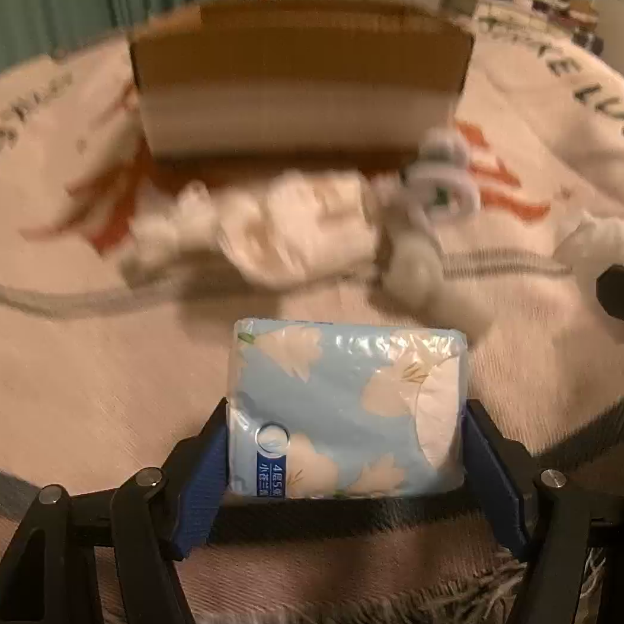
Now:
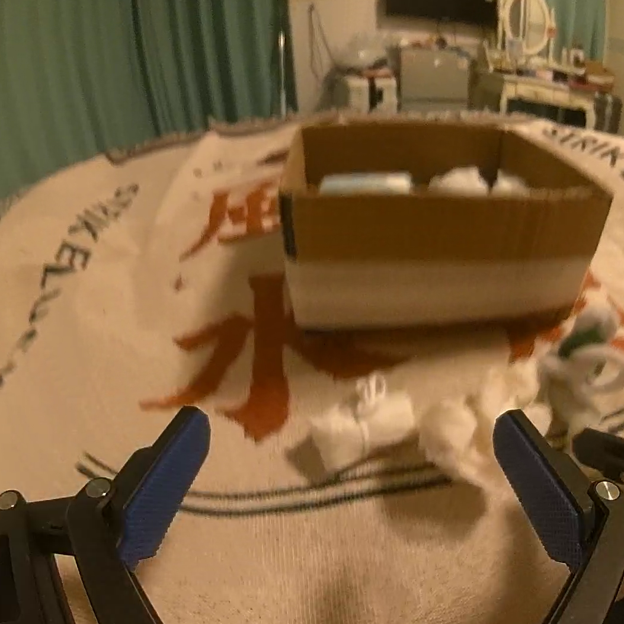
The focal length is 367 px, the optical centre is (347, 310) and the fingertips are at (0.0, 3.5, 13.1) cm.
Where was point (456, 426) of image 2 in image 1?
[235, 213]
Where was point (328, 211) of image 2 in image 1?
[166, 45]
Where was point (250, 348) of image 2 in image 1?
[119, 185]
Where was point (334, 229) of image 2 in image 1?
[171, 59]
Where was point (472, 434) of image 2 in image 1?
[247, 223]
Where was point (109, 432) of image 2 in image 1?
out of view
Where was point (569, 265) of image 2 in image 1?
[422, 100]
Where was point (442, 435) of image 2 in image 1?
[220, 220]
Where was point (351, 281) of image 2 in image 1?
[188, 105]
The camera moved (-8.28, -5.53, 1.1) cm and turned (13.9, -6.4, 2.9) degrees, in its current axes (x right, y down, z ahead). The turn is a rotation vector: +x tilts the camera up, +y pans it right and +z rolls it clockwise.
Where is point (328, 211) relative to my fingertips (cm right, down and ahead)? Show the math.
Match in image 1: (166, 45)
Lens distortion: too large to triangulate
Depth: about 17.9 cm
Right of the camera: about -1.0 cm
Down from the camera: about -5.0 cm
From the fingertips = (right, down, depth) - fingertips = (-1.0, -5.0, 17.9) - (0.0, 3.5, 13.1) = (-1.0, -8.5, 4.8) cm
Would closing now pinch that exact spot? no
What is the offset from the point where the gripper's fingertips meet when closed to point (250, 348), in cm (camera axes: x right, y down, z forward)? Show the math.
Match in image 1: (119, 185)
Lens distortion: too large to triangulate
Depth: about 25.6 cm
Right of the camera: about -7.0 cm
Down from the camera: about 2.7 cm
From the fingertips = (right, down, depth) - fingertips = (-7.0, 2.7, 25.6) - (0.0, 3.5, 13.1) = (-7.0, -0.8, 12.5) cm
Would closing now pinch that exact spot? no
